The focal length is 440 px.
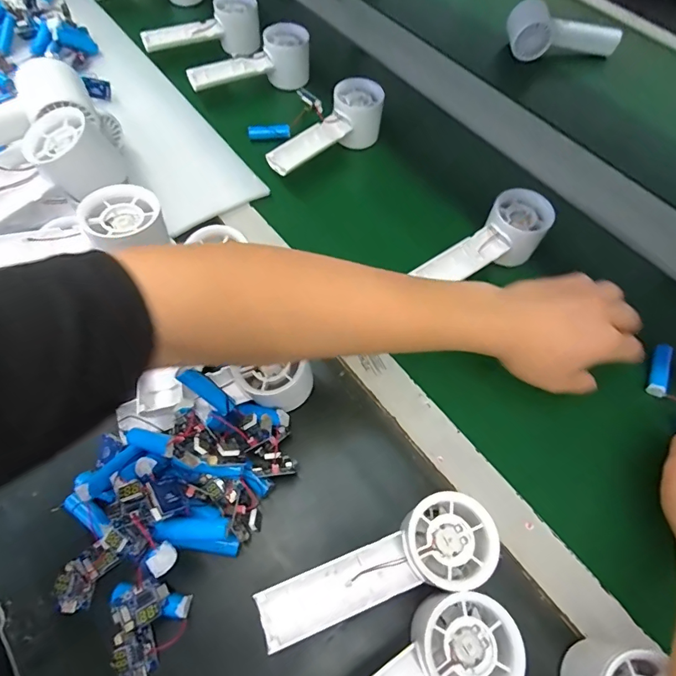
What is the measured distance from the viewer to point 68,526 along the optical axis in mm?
318

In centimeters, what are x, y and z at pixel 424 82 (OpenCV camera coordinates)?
(16.1, -47.5, 81.5)

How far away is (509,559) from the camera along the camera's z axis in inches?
12.67

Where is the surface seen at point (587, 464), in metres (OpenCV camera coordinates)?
(0.233, 0.118, 0.409)

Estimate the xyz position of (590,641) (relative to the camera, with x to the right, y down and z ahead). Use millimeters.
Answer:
(170, 204, 294)

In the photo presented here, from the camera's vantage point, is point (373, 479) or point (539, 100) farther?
point (539, 100)

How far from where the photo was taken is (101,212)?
13.24 inches

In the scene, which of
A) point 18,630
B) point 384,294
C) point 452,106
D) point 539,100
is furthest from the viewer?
point 452,106

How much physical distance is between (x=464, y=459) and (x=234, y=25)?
0.639 metres

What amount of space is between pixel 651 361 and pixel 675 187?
0.466 meters

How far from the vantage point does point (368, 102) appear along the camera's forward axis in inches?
20.36

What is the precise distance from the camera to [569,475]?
41.5 centimetres

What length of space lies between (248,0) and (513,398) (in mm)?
609

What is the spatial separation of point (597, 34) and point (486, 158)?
0.772 ft

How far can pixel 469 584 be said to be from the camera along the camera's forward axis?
0.268 m

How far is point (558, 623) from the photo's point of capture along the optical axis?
1.001 ft

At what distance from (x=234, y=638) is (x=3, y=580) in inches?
6.58

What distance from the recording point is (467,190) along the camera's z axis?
25.77 inches

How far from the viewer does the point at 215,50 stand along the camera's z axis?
2.045ft

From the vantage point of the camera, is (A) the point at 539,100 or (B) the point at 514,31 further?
(A) the point at 539,100

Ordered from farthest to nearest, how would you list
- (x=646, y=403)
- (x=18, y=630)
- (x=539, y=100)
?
(x=539, y=100) → (x=646, y=403) → (x=18, y=630)

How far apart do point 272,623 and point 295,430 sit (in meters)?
0.136

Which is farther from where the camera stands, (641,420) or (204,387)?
(641,420)
